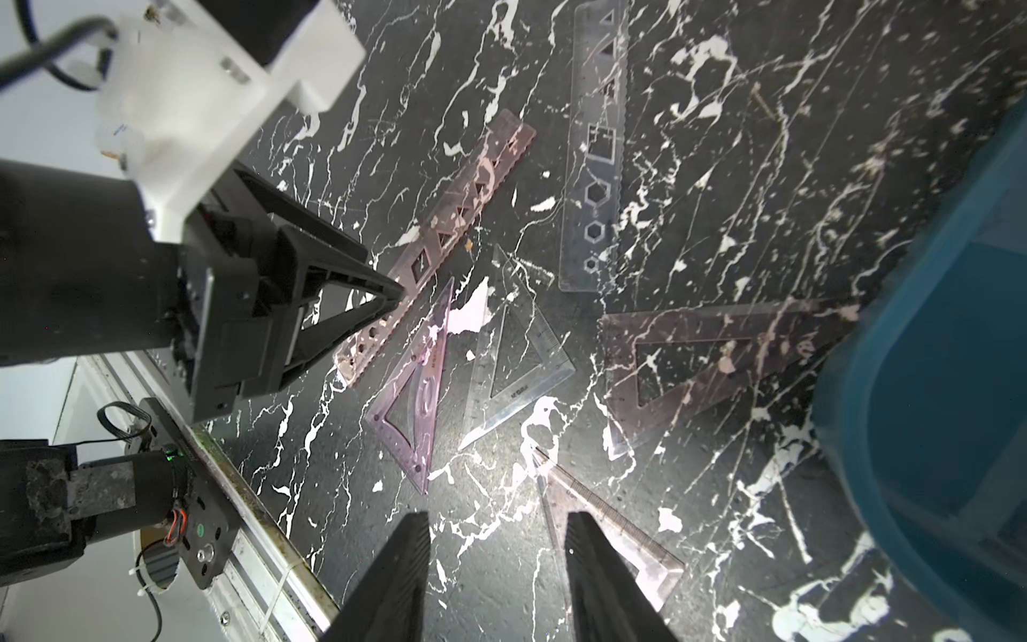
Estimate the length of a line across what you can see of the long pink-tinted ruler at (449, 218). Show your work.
Real span: about 21.3 cm
Edge pixels: (340, 376), (519, 119)
Span in pixels = sqrt((519 - 340)^2 + (376 - 119)^2) = 313 px
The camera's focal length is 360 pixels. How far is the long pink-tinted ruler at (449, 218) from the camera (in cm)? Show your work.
Distance = focal length * real span / span in pixels = 360 * 21.3 / 313 = 24.5 cm
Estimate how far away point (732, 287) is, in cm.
17.0
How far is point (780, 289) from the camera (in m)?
0.162
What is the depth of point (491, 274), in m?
0.226
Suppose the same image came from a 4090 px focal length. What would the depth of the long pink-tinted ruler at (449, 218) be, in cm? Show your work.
Distance = focal length * real span / span in pixels = 4090 * 21.3 / 313 = 278.3 cm
